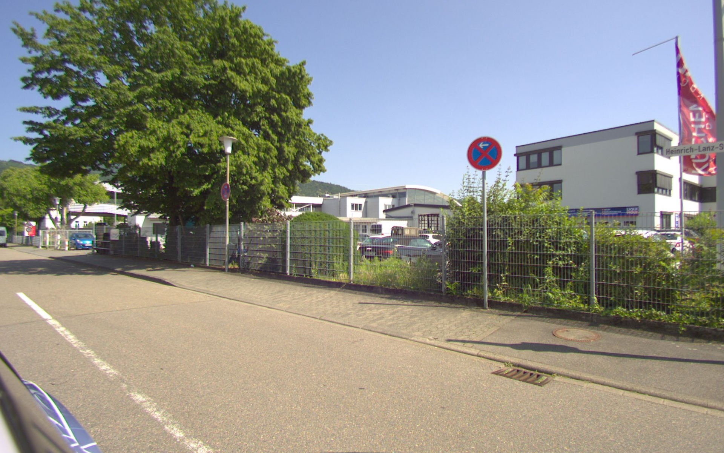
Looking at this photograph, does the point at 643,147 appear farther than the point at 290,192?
Yes

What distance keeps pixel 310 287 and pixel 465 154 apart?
5.14 m

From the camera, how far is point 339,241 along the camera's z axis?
10.9 meters

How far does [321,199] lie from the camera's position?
79704 millimetres

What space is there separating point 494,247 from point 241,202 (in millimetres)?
10869

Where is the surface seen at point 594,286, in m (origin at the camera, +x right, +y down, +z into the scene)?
(4.16, 1.05, 6.58)

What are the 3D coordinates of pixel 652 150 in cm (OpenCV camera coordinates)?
(2914, -712, 3709)

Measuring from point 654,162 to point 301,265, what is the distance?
1407 inches

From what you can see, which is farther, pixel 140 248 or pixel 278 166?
pixel 140 248

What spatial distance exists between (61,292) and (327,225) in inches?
277

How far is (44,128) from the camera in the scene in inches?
532

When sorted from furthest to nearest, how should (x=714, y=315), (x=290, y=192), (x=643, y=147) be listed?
1. (x=643, y=147)
2. (x=290, y=192)
3. (x=714, y=315)

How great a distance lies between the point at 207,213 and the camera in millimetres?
14871

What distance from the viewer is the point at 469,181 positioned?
7485 millimetres

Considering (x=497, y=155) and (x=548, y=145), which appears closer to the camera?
(x=497, y=155)

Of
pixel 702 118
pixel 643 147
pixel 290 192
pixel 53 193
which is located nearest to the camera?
pixel 702 118

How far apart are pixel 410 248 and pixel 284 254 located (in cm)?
457

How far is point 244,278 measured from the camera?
38.4 ft

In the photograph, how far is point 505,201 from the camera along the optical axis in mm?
6883

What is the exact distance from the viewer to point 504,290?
676cm

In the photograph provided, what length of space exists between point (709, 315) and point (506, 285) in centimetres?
285

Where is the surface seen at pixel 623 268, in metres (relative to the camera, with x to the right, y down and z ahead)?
(4.18, 0.67, 5.89)

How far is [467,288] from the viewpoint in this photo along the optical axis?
24.9 ft
